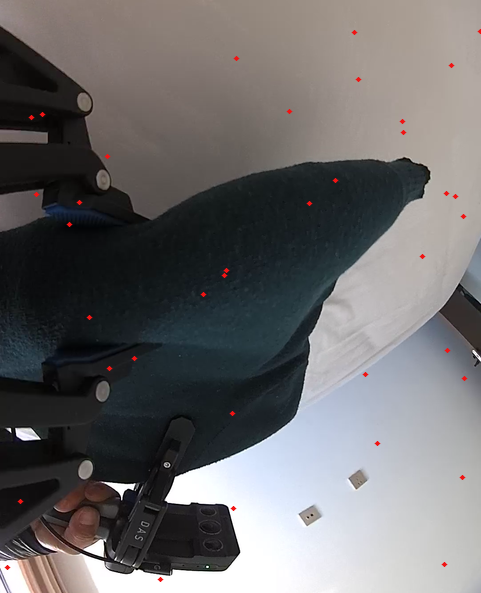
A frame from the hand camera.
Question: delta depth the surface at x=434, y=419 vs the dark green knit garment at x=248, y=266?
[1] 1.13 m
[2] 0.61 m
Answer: [1] 1.13 m

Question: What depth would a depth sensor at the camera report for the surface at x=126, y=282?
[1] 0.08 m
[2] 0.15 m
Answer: [1] 0.08 m

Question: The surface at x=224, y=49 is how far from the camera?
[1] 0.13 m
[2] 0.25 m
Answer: [1] 0.13 m

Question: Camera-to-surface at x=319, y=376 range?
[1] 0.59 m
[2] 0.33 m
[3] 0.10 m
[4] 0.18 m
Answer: [1] 0.59 m

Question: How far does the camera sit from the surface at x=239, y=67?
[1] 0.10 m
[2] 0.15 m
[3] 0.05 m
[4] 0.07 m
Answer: [2] 0.15 m

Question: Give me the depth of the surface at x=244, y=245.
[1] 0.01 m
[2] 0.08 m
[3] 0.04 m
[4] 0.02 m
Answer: [2] 0.08 m

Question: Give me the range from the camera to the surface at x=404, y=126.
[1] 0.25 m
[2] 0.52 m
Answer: [1] 0.25 m

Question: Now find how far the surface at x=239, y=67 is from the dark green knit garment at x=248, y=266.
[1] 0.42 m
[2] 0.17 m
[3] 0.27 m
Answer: [2] 0.17 m

